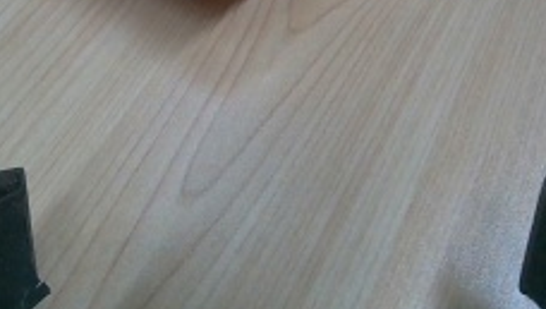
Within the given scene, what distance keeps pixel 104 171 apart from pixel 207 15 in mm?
59

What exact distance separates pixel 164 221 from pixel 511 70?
97 millimetres

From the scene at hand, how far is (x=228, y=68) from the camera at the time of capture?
0.475 ft

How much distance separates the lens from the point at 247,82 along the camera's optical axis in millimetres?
142

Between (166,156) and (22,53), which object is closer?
(166,156)

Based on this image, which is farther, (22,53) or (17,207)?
(22,53)

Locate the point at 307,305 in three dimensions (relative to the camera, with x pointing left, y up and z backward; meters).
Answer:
(-0.007, -0.031, -0.108)

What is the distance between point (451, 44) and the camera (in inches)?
5.77

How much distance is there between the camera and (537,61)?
142 mm

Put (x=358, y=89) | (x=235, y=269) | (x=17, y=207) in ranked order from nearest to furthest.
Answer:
(x=17, y=207)
(x=235, y=269)
(x=358, y=89)

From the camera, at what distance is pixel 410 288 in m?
0.11

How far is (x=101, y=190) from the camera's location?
12.5 cm

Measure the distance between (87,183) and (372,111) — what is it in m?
0.07

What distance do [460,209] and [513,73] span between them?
4.4cm

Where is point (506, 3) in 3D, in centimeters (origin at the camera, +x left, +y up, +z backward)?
(-6.5, 4.2, -15.4)

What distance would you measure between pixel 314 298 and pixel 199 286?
2.5 cm

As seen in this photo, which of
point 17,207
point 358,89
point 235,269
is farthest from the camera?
point 358,89

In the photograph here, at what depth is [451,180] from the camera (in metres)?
0.12

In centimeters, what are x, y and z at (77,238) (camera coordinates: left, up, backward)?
(4.6, -2.0, -11.8)

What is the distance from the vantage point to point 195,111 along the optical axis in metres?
0.14

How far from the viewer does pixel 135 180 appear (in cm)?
12.6

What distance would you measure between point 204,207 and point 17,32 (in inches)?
3.47
